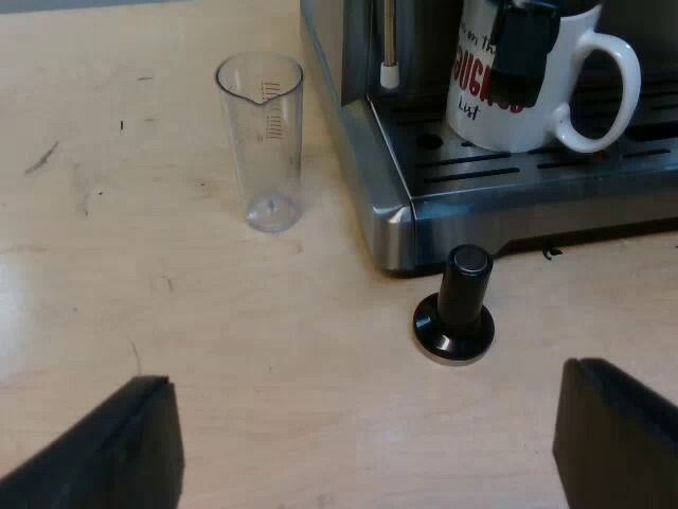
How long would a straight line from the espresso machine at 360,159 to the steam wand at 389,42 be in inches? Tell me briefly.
That's roughly 3.0 in.

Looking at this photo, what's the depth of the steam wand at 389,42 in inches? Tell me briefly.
About 16.2 in.

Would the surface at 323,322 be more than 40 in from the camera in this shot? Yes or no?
No

